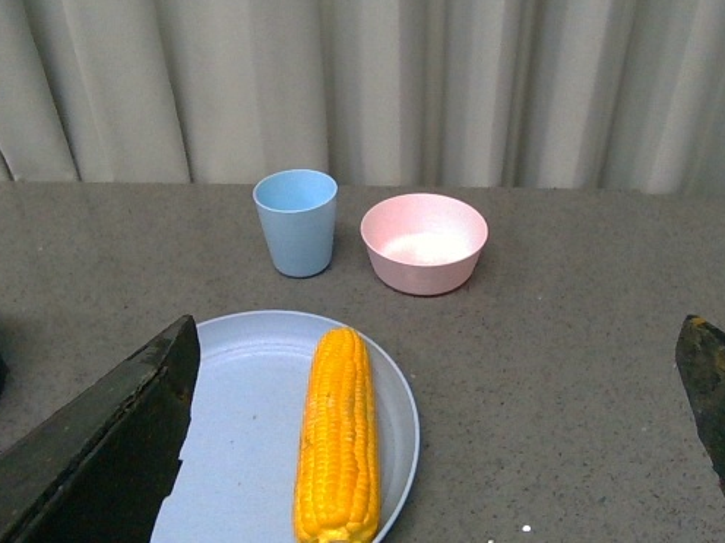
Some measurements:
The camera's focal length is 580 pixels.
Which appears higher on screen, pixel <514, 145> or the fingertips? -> In the frame, pixel <514, 145> appears higher than the fingertips.
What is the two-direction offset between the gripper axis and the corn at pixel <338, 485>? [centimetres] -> 3.1 cm left and 22.3 cm down, then it's aligned.
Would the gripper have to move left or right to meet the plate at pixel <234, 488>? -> Pretty sure it's left.
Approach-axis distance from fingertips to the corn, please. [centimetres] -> Approx. 11.9 cm.
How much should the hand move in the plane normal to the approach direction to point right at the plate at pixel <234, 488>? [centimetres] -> Aligning the claw with the plate at pixel <234, 488> in the end effector's frame takes 10.0 cm left and 27.2 cm down.
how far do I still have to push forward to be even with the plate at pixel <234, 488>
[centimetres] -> About 15.0 cm.
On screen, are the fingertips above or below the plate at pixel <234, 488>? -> The fingertips appear above the plate at pixel <234, 488> in the picture.
